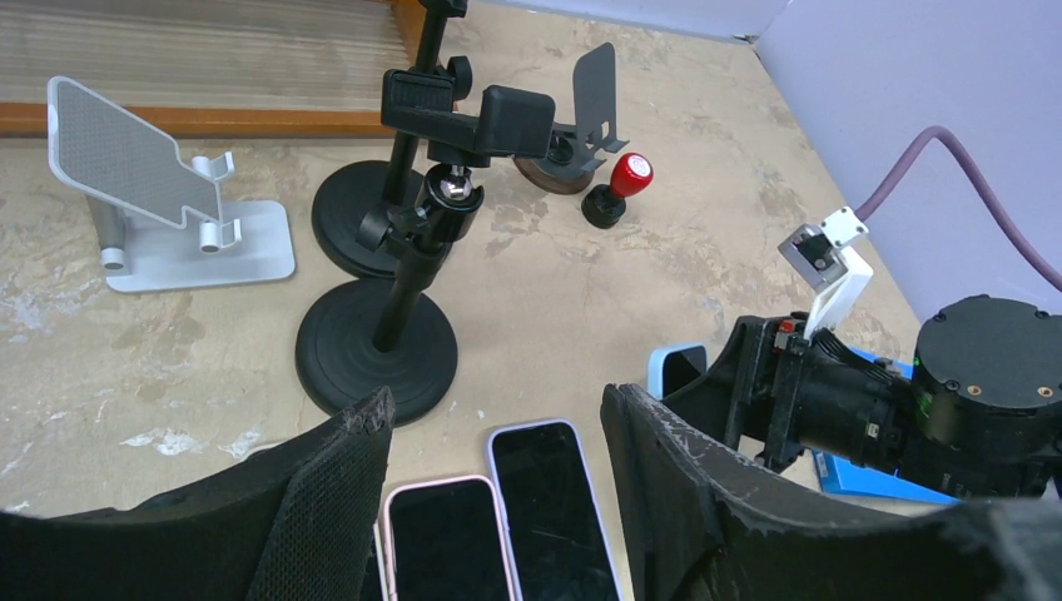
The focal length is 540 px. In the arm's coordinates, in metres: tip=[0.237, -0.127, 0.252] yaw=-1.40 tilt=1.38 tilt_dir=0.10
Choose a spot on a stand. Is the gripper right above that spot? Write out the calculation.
Stand: at (370, 184)
Spot straight below the gripper: (379, 523)
Error right in the picture ≈ -0.049 m
Error up in the picture ≈ 0.249 m
Picture right, in the arm's axes = (cos(yaw), sin(yaw)) = (cos(-1.40), sin(-1.40)) = (0.170, -0.985)
Picture up, in the arm's axes = (-sin(yaw), cos(yaw)) = (0.985, 0.170)
Move = error right × picture right + error up × picture up = -0.049 × (0.170, -0.985) + 0.249 × (0.985, 0.170) = (0.237, 0.091) m
New position = tip + move = (0.237, -0.127) + (0.237, 0.091) = (0.474, -0.036) m
Distance to move = √(0.237² + 0.091²) = 0.254 m
Lined up (within 0.02 m)? 0.254 ≥ 0.02, so no
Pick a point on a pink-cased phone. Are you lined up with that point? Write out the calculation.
Pink-cased phone: at (462, 478)
Spot straight below the gripper: (379, 523)
Error right in the picture ≈ 0.050 m
Error up in the picture ≈ 0.030 m
Picture right, in the arm's axes = (cos(yaw), sin(yaw)) = (cos(-1.40), sin(-1.40)) = (0.170, -0.985)
Picture up, in the arm's axes = (-sin(yaw), cos(yaw)) = (0.985, 0.170)
Move = error right × picture right + error up × picture up = 0.050 × (0.170, -0.985) + 0.030 × (0.985, 0.170) = (0.038, -0.044) m
New position = tip + move = (0.237, -0.127) + (0.038, -0.044) = (0.275, -0.171) m
Distance to move = √(0.038² + (-0.044)²) = 0.058 m
Lined up (within 0.02 m)? 0.058 ≥ 0.02, so no
